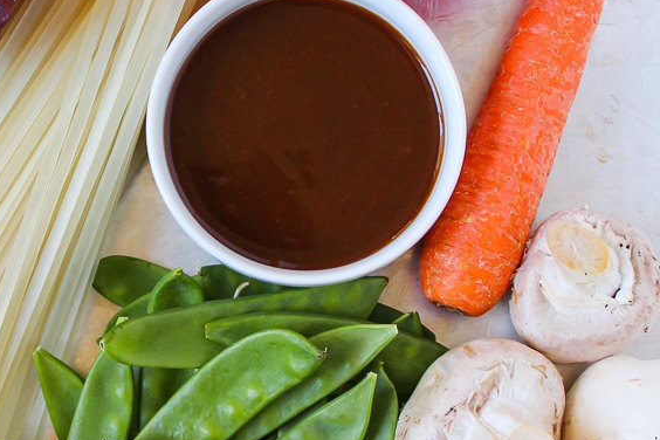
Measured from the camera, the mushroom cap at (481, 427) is 42cm away.
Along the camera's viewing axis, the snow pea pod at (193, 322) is 44cm out.
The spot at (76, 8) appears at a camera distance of 46cm.
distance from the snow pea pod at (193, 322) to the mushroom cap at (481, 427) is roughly 9cm
